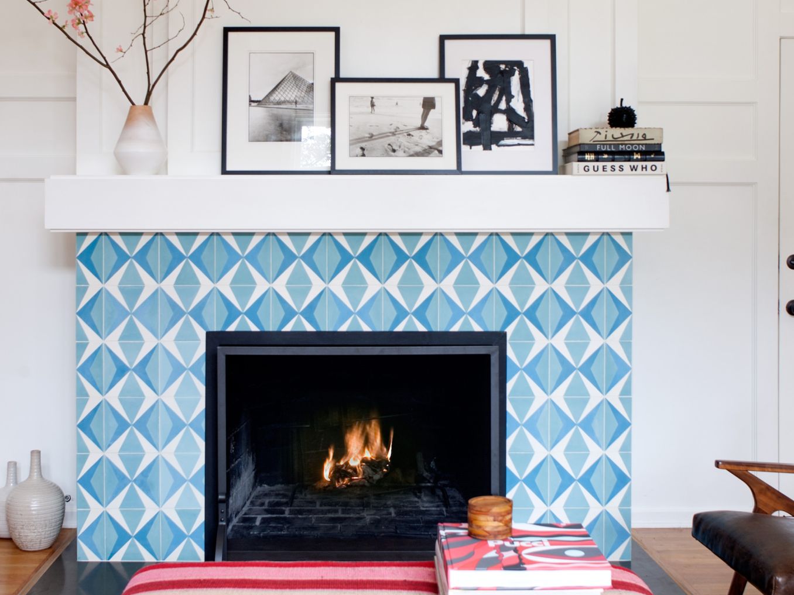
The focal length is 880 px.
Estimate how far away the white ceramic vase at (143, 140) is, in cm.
271.1
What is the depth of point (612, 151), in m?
2.723
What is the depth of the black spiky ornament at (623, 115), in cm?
273.0
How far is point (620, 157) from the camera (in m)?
2.725
